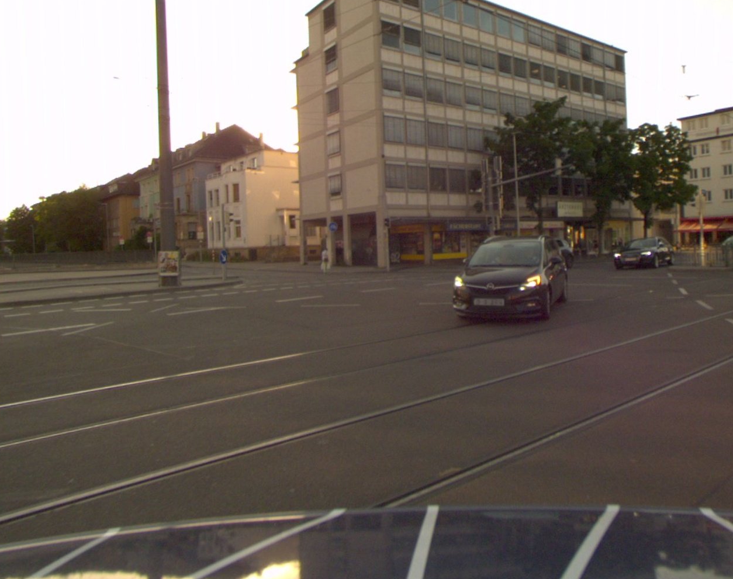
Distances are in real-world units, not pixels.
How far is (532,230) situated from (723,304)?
31017 millimetres

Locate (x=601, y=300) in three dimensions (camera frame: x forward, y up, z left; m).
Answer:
(12.86, -0.28, -5.98)

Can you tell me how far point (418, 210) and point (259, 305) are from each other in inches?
858

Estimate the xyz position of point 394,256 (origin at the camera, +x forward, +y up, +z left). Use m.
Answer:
(38.20, 2.49, -2.24)

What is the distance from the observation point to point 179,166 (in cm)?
7511

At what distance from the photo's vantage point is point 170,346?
9.85m

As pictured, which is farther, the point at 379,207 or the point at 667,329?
the point at 379,207

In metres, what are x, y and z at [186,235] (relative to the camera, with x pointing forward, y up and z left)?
(69.35, 7.00, 21.82)

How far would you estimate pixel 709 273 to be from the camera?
18.8 meters

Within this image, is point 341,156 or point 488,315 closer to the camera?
point 488,315

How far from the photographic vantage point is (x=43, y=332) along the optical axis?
1224 centimetres

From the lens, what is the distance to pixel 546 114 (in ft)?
106

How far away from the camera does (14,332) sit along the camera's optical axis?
12403 mm

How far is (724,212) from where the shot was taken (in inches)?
2214

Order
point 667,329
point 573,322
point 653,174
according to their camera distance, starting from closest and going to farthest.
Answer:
point 667,329 < point 573,322 < point 653,174

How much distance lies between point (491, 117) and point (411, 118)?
7.82 m

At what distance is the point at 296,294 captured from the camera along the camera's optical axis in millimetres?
17708

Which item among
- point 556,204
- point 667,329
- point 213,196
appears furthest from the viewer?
point 213,196

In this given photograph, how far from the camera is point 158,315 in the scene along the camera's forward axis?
13905 millimetres

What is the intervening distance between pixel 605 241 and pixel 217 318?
42.6m

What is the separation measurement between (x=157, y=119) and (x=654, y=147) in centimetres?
3788

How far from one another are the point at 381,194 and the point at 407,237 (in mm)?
7556
